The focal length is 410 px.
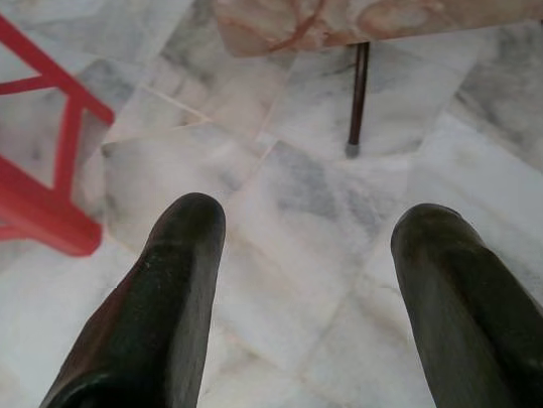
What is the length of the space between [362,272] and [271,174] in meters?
0.25

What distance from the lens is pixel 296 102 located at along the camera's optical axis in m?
0.84

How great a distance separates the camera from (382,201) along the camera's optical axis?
73.0cm

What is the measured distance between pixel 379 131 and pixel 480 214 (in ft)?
0.79

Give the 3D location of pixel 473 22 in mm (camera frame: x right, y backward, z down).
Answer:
(282, -560, -253)

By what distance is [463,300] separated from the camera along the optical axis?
67 millimetres

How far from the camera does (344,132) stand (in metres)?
0.80

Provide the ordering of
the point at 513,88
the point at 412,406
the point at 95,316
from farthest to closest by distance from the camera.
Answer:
the point at 513,88, the point at 412,406, the point at 95,316

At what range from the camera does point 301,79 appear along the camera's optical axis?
86.4 cm

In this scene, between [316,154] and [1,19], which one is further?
[316,154]

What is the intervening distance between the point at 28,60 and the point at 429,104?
0.73 meters

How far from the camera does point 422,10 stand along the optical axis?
537 millimetres

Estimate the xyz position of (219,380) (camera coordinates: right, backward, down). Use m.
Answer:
(-0.084, -0.648, 0.282)

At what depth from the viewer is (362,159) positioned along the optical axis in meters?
0.77

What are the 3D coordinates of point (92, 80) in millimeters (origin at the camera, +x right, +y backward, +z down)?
(-407, -930, -281)

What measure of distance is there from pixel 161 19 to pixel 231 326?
0.74m

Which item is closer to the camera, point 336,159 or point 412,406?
point 412,406

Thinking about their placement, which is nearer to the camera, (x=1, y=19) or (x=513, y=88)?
(x=1, y=19)

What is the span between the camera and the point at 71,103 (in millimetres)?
757

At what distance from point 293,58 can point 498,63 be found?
43.0 centimetres

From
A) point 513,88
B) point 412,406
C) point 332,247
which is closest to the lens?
point 412,406

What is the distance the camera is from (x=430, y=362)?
8.5cm

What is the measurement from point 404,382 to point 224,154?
1.693ft
